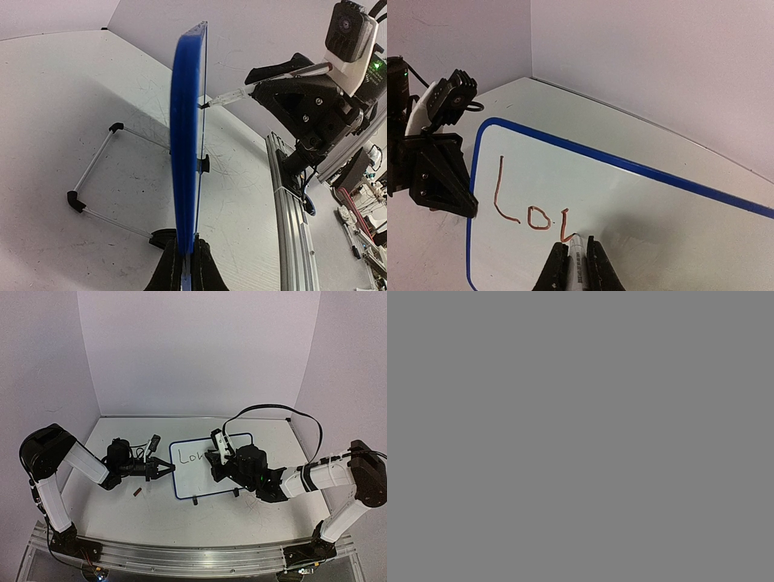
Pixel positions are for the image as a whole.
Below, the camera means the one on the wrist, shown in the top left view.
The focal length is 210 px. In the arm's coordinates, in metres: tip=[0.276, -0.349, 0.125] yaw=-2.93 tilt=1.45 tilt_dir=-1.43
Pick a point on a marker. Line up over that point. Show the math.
Marker: at (233, 96)
Where the gripper would land: (121, 290)
Gap right in the image ≈ 0.009 m
Gap up in the image ≈ 0.099 m
Image right, in the arm's axes = (cos(yaw), sin(yaw)) = (cos(-2.93), sin(-2.93)) = (-0.978, -0.210)
Image up, in the arm's axes = (-sin(yaw), cos(yaw)) = (0.210, -0.978)
Move = gap right · image right + gap up · image up = 0.009 · (-0.978, -0.210) + 0.099 · (0.210, -0.978) = (0.012, -0.099) m
Goal = tip + move = (0.276, -0.349) + (0.012, -0.099) = (0.288, -0.448) m
Distance to move = √(0.012² + (-0.099)²) = 0.100 m
Already lined up (within 0.02 m)? 0.100 ≥ 0.02, so no
